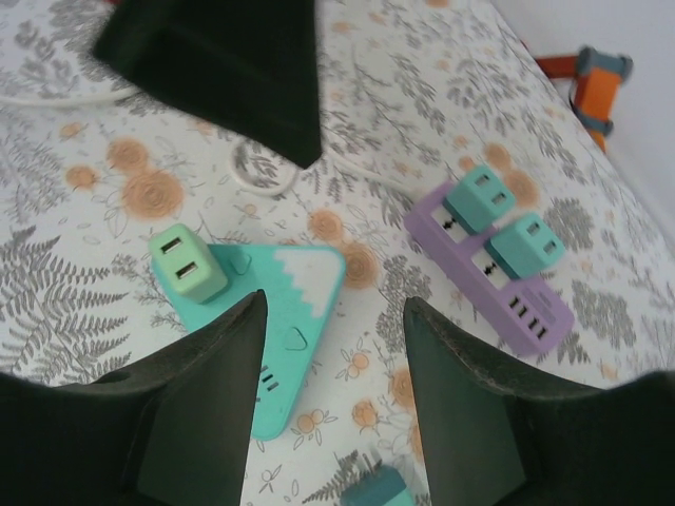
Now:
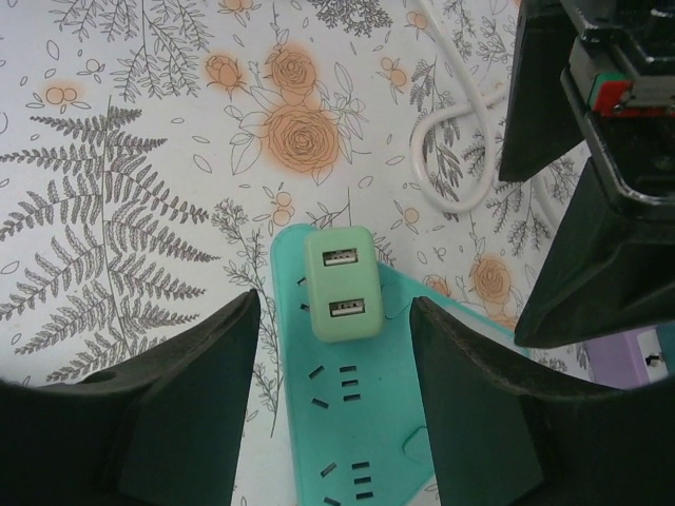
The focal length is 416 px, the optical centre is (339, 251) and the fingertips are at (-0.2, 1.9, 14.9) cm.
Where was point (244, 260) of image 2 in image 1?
[145, 287]
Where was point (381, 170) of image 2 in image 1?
[216, 190]
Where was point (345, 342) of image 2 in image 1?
[212, 297]
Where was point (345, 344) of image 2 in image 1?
[214, 299]
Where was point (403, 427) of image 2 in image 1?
[279, 333]
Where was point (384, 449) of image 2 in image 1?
[273, 353]
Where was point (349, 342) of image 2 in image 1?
[215, 296]
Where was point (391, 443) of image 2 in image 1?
[276, 346]
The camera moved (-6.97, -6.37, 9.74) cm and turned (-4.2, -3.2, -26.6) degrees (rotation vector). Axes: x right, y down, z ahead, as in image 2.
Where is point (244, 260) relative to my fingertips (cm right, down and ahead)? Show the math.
In image 1: (145, 287)
Lens distortion: small
With the camera's turn undone = (145, 287) rotated by (4.2, 3.2, 26.6) degrees = (182, 173)
Disparity in y = 173 - 260 = -87 px
Pixels from centre = 173 - 251 = -78 px
Depth = (focal length * move down - pixels from centre * move ahead) / disparity = (416 * (-6.37) - (-78) * 9.74) / (-87) = (-2649.92 - (-759.72)) / (-87) = -1890.2 / (-87) = 21.7 cm
Right of the camera = (x - centre x) * depth / focal length = (244 - 339) * 21.7 / 416 = -5.0 cm
Down from the camera = (y - centre y) * depth / focal length = (260 - 251) * 21.7 / 416 = 0.5 cm
From the fingertips = (right, down, depth) - fingertips = (-5.0, 0.5, 21.7) - (-0.2, 1.9, 14.9) = (-4.8, -1.4, 6.8) cm
Would the fingertips close on that exact spot? no
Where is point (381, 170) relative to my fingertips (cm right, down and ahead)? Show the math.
In image 1: (216, 190)
Lens distortion: small
With the camera's turn undone = (216, 190) rotated by (4.2, 3.2, 26.6) degrees = (285, 117)
Disparity in x = 285 - 381 = -96 px
Pixels from centre = 285 - 339 = -54 px
Depth = (focal length * move right - pixels from centre * move ahead) / disparity = (416 * (-6.97) - (-54) * 9.74) / (-96) = (-2899.52 - (-525.96)) / (-96) = -2373.56 / (-96) = 24.7 cm
Right of the camera = (x - centre x) * depth / focal length = (381 - 339) * 24.7 / 416 = 2.5 cm
Down from the camera = (y - centre y) * depth / focal length = (170 - 251) * 24.7 / 416 = -4.8 cm
From the fingertips = (right, down, depth) - fingertips = (2.5, -4.8, 24.7) - (-0.2, 1.9, 14.9) = (2.7, -6.7, 9.8) cm
Would the fingertips close on that exact spot? no
